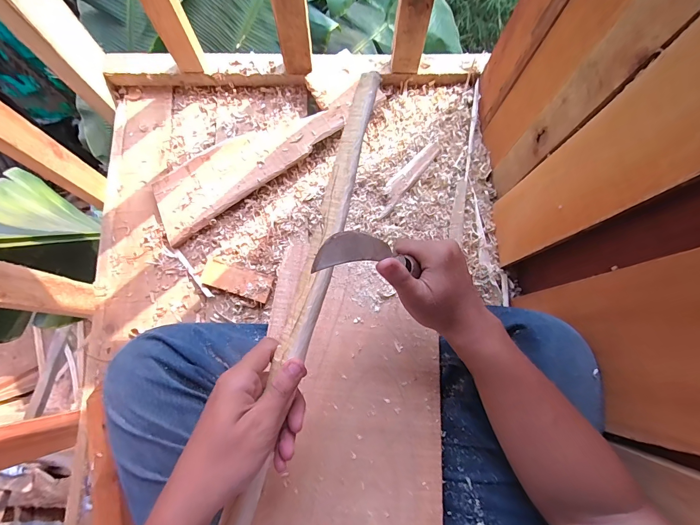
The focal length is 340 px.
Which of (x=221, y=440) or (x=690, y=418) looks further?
(x=690, y=418)

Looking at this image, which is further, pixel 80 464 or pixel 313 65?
pixel 313 65

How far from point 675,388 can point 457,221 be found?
0.360 meters

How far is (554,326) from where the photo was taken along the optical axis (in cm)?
37.1

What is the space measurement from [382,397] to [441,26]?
1.636 meters

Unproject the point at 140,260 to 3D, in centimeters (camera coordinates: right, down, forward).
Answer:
(-36.9, -0.4, 59.9)

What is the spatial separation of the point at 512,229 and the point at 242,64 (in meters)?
0.576

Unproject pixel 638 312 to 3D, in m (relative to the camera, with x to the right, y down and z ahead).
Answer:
(0.276, 0.048, 0.325)

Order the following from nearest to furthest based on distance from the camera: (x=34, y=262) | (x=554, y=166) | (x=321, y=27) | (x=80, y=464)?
(x=554, y=166) < (x=80, y=464) < (x=34, y=262) < (x=321, y=27)

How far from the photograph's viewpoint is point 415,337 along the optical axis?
1.320 feet

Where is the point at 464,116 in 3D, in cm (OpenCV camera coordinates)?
(22.1, -28.2, 65.7)

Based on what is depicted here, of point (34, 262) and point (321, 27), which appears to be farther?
point (321, 27)

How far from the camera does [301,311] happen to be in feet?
0.893

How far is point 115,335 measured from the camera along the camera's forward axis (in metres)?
0.573

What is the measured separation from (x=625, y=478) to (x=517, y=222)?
1.098ft

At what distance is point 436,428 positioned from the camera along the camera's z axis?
36.9cm

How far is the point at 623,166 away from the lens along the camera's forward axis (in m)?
0.326

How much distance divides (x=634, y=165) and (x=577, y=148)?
91 millimetres

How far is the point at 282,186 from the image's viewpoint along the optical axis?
632mm

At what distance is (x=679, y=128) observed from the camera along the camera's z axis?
26.7cm

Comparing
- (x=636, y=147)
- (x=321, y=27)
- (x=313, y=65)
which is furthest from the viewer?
(x=321, y=27)

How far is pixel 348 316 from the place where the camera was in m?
0.394

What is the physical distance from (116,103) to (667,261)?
88.8 cm
